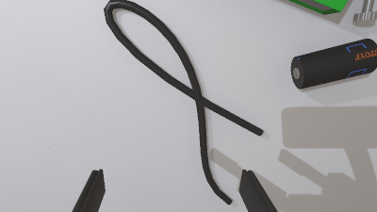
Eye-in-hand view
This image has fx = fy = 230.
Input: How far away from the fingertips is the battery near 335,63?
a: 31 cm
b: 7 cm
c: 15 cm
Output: c
